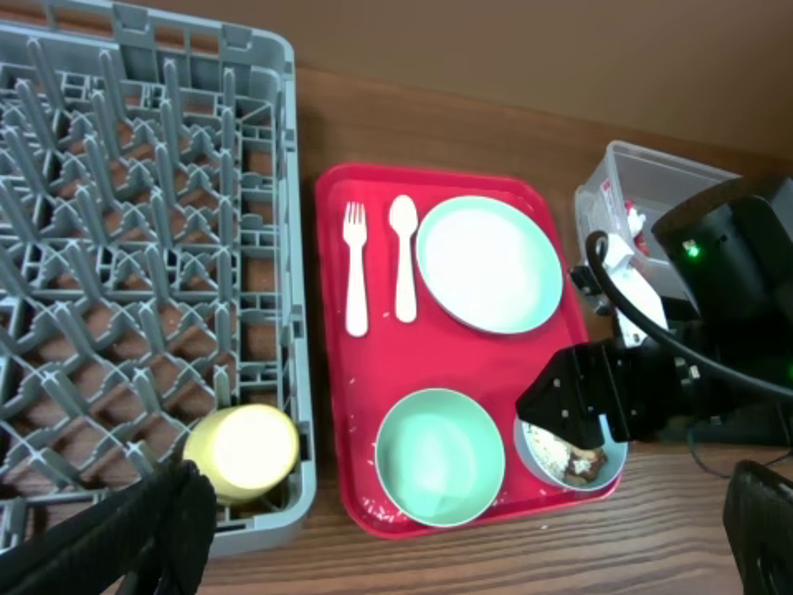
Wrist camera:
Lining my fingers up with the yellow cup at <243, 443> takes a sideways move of 15.2 cm left.
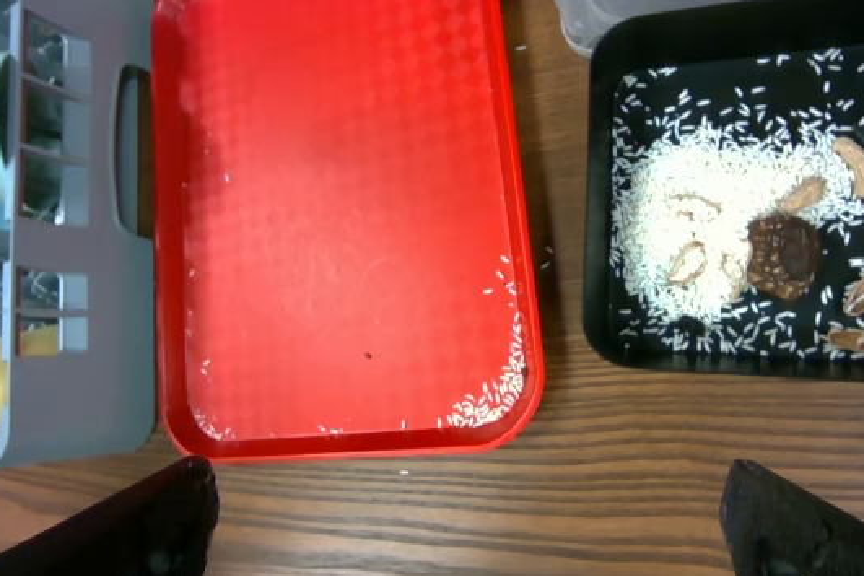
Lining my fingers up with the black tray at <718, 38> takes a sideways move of 13.3 cm right.
